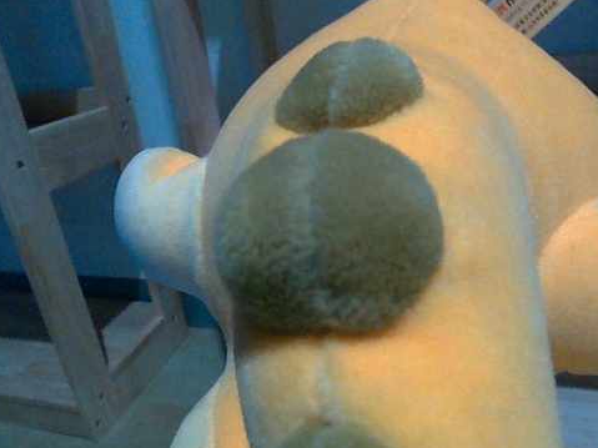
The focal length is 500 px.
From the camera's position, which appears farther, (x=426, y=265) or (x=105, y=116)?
(x=105, y=116)

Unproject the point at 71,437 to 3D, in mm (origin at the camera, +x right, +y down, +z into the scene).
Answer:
(-367, 346, 823)

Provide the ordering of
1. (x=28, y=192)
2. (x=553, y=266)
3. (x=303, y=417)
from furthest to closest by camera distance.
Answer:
(x=28, y=192)
(x=553, y=266)
(x=303, y=417)

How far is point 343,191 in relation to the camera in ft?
0.198

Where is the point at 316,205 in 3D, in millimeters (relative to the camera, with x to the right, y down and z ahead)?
(2, -2, 59)

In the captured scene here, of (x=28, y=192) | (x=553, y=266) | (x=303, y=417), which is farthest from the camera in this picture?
(x=28, y=192)

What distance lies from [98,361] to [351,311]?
84.2 cm

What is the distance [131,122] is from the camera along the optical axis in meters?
0.842

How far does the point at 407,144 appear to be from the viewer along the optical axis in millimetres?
70

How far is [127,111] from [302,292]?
33.29 inches

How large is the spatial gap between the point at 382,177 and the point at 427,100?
0.86 inches

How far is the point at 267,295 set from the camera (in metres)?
0.061

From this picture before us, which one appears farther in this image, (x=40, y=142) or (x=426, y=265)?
(x=40, y=142)

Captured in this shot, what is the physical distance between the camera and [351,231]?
0.059 meters

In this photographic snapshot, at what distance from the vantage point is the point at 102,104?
2.657 feet

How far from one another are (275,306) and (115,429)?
881 millimetres

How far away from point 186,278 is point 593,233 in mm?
101

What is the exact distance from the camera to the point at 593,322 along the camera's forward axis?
10.4cm

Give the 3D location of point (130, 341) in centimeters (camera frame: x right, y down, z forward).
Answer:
(-30.4, 21.2, 91.6)

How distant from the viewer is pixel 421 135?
0.235 feet

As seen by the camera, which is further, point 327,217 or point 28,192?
point 28,192

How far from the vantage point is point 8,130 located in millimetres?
663
